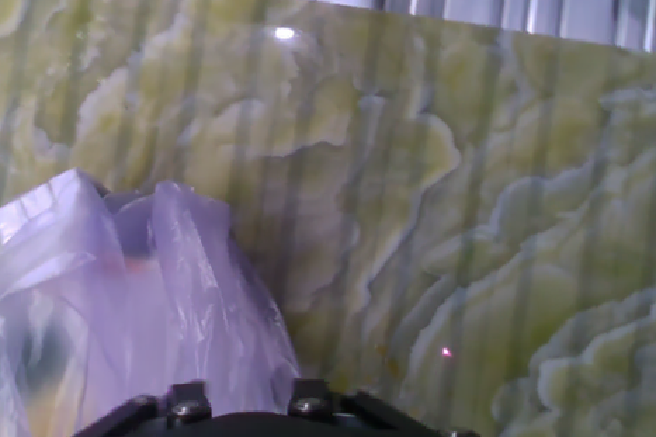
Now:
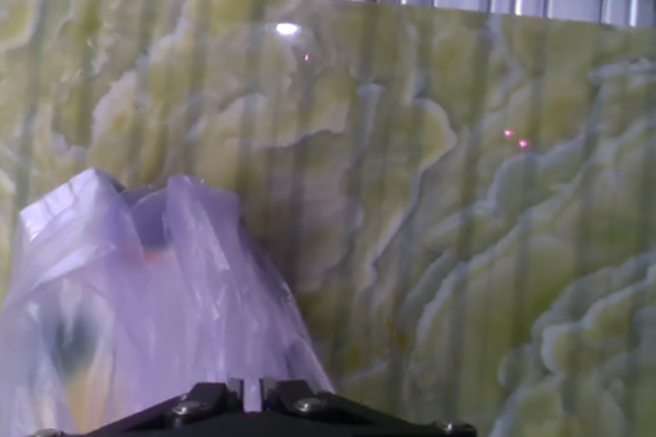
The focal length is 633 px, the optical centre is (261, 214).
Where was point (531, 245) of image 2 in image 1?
[533, 273]
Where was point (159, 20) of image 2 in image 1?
[155, 16]
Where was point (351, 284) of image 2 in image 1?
[343, 306]
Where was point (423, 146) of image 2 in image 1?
[425, 164]
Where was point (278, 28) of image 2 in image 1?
[278, 32]
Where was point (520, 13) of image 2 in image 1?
[532, 31]
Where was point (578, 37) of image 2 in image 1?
[591, 59]
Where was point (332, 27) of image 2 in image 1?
[336, 34]
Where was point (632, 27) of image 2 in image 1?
[647, 52]
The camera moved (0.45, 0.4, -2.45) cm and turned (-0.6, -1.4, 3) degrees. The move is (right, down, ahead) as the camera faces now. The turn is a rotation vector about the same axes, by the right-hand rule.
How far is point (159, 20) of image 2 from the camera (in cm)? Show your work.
In image 1: (155, 16)
Lens distortion: small
Without the rotation = (155, 16) rotated by (0.6, 1.4, -3) degrees = (160, 15)
Shift in y = 15 - 20 = -5 px, too small to triangulate
Depth ≈ 46.3 cm
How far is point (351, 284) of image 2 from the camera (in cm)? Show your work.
In image 1: (343, 306)
Lens distortion: small
Without the rotation = (343, 306) rotated by (0.6, 1.4, -3) degrees = (363, 295)
Shift in x = 363 - 351 = 12 px
Pixels from centre = 363 - 261 = 102 px
Depth = (focal length × move right - pixels from centre × move ahead) / shift = (633 × 0.45 - 102 × (-2.45)) / 12 = (284.85 - (-249.9)) / 12 = 534.75 / 12 = 44.6 cm
